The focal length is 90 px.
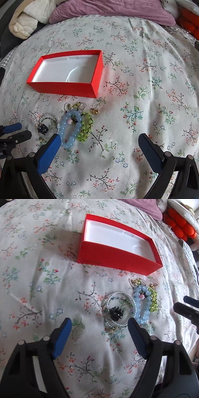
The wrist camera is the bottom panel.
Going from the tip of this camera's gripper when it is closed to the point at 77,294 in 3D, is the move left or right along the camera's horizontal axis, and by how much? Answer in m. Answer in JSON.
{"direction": "left", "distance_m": 0.033}

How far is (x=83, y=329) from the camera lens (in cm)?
13.5

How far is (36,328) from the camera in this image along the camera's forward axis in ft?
0.364

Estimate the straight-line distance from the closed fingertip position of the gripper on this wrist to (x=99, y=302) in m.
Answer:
0.033

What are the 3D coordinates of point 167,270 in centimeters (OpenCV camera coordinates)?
(25.2, -9.9, 26.9)

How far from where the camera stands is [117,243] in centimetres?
16.2

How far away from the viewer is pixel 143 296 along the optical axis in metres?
0.184

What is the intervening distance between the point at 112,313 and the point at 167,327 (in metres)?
0.164

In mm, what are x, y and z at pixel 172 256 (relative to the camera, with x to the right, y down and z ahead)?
(362, -200, 325)

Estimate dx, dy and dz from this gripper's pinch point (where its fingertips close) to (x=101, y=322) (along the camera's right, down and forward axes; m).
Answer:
(0.003, 0.008, 0.018)

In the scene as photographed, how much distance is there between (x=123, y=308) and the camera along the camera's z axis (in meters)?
0.170

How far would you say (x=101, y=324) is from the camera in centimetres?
14.9

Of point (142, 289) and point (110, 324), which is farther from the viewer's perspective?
point (142, 289)

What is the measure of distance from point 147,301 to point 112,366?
0.152 meters

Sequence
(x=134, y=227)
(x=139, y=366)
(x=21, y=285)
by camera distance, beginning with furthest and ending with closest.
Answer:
1. (x=134, y=227)
2. (x=139, y=366)
3. (x=21, y=285)

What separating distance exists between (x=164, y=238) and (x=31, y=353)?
0.569 metres

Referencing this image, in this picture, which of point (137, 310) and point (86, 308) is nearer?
point (86, 308)

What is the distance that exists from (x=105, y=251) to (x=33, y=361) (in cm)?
20.7

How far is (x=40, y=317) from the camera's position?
116mm

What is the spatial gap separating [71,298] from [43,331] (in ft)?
0.217

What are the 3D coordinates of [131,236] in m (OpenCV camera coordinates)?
(0.078, -0.146, 0.180)

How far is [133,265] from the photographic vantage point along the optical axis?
0.569 feet

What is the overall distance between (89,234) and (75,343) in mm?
186

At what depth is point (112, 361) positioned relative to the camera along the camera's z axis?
0.133 metres

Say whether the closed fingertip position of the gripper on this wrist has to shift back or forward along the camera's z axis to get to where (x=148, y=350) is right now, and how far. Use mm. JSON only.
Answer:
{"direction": "back", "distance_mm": 70}

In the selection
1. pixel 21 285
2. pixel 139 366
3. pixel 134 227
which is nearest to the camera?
pixel 21 285

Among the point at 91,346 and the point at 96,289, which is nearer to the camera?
the point at 91,346
